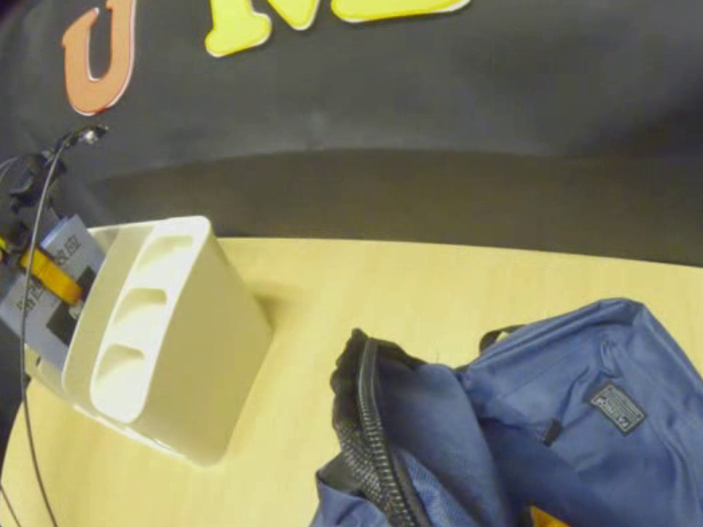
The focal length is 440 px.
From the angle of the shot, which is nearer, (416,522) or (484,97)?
(416,522)

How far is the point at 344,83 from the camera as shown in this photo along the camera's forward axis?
0.47 metres

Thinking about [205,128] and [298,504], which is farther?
[205,128]

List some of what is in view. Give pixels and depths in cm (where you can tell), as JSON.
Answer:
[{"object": "bookshelf", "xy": [172, 346], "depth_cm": 36.3}, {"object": "schoolbag", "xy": [636, 456]}]

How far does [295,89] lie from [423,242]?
0.924ft

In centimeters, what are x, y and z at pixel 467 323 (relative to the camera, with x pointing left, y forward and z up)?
(-12.4, 45.6, -7.2)

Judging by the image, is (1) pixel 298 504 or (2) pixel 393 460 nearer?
(2) pixel 393 460

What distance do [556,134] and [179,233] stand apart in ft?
1.27

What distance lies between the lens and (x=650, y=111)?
330mm

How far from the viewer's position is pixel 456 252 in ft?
1.79

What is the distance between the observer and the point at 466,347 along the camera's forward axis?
0.44m

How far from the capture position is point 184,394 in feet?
1.23

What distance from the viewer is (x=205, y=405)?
40.5 cm

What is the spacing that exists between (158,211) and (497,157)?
1.763ft

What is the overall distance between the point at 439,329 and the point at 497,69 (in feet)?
1.03

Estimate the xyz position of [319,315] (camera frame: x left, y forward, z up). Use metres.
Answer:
(0.038, 0.527, -0.068)

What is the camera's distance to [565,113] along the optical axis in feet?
1.23

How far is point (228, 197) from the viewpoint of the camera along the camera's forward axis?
65.9cm
